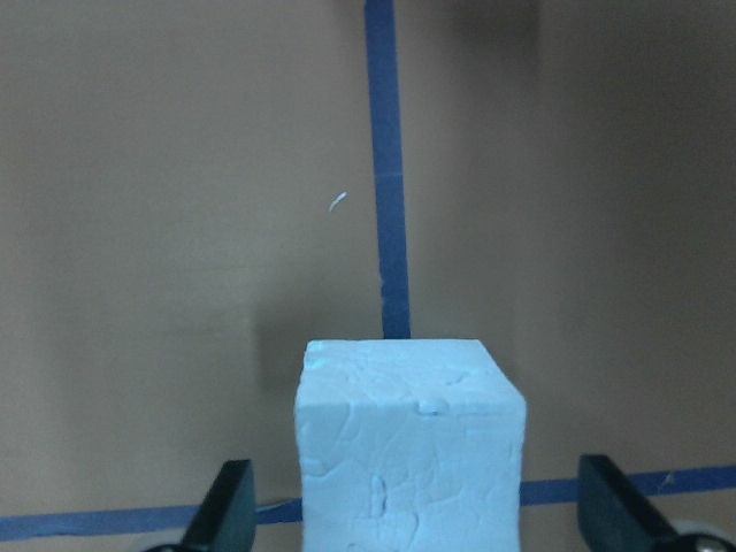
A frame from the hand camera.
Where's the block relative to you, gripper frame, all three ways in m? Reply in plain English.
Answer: In the end effector's own frame, reaching the block takes a move of 0.003 m left, 0.028 m up and 0.034 m back.
